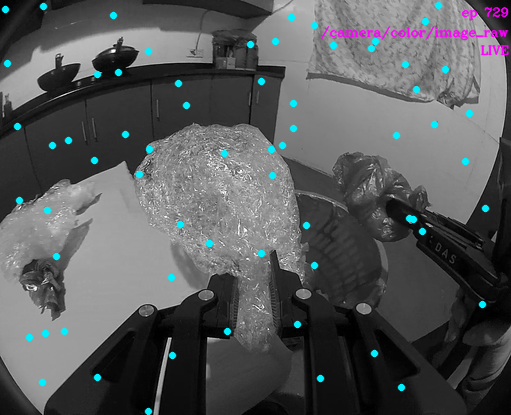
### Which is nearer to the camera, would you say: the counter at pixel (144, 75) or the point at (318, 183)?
The counter at pixel (144, 75)

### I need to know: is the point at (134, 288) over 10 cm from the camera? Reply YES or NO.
YES

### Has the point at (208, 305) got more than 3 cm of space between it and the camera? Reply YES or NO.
YES

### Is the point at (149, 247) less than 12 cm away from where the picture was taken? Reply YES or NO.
NO

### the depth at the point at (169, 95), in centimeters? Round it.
93 cm

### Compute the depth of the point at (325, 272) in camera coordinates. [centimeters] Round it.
40 cm

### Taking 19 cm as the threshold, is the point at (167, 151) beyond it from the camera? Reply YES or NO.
NO

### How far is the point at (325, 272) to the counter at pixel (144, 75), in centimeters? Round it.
117 cm

